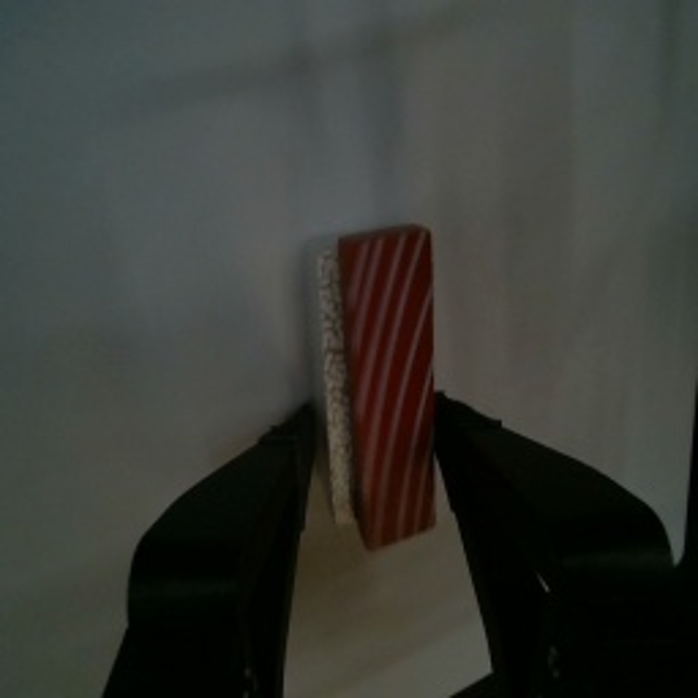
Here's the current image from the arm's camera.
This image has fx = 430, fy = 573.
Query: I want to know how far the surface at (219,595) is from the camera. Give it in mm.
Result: 70 mm
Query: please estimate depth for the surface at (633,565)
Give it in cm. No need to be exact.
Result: 7 cm
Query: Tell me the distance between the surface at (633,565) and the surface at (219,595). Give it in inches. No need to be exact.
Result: 3 in
